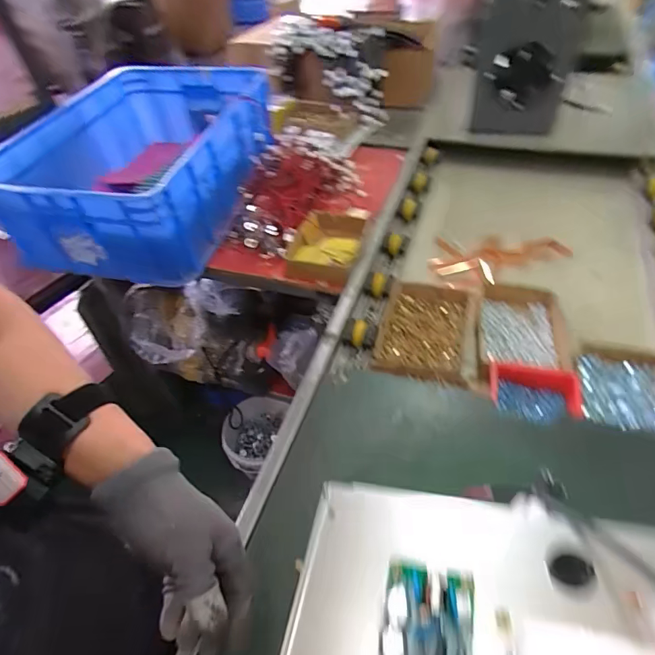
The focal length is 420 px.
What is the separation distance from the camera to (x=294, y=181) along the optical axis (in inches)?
40.28

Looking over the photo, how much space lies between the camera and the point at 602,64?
160.2 cm

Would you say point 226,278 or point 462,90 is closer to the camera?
point 226,278

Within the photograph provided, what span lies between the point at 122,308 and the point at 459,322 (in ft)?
3.01

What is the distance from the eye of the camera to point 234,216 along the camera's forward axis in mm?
1043

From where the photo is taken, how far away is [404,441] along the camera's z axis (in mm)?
588

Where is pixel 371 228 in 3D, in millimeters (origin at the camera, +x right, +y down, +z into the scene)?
(105, -227, 1013)

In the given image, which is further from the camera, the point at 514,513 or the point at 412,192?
the point at 412,192

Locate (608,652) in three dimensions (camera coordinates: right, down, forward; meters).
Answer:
(0.135, 0.157, 0.184)

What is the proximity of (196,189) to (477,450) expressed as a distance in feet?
2.25

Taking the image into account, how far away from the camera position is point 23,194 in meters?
0.77

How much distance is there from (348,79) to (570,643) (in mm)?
1379

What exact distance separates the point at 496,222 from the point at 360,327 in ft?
1.87

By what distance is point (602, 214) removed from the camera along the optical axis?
1.05 meters

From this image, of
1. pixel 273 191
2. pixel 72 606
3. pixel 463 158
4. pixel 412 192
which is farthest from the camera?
pixel 463 158

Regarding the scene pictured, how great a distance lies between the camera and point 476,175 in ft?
4.04

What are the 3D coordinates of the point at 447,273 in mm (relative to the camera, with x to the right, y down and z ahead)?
(267, -116, 943)

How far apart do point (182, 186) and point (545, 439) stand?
30.03 inches

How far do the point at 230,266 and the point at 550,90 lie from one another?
970 millimetres

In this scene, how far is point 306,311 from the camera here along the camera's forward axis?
130.3cm

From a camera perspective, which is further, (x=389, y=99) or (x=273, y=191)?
(x=389, y=99)

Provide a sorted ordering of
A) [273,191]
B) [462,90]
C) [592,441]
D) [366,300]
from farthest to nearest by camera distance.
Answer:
[462,90]
[273,191]
[366,300]
[592,441]

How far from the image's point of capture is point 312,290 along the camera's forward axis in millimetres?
873
